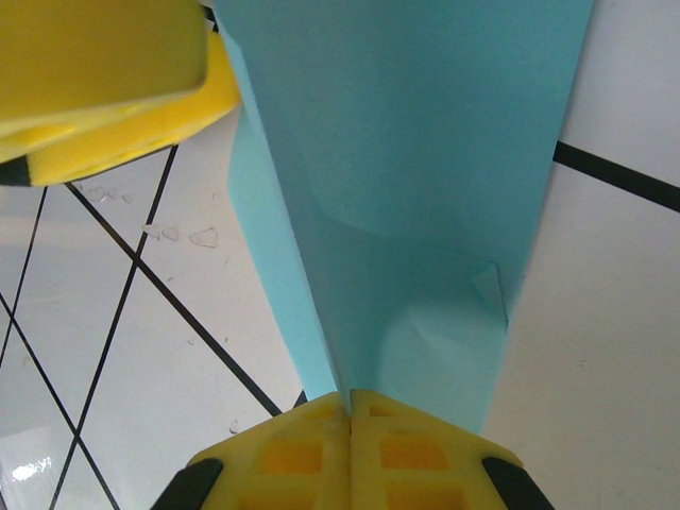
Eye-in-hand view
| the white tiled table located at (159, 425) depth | 0.164 m |
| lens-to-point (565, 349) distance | 0.085 m |
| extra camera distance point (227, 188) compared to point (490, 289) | 0.051 m |
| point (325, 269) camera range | 0.119 m |
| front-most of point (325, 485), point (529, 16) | point (325, 485) |
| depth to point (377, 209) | 0.109 m |
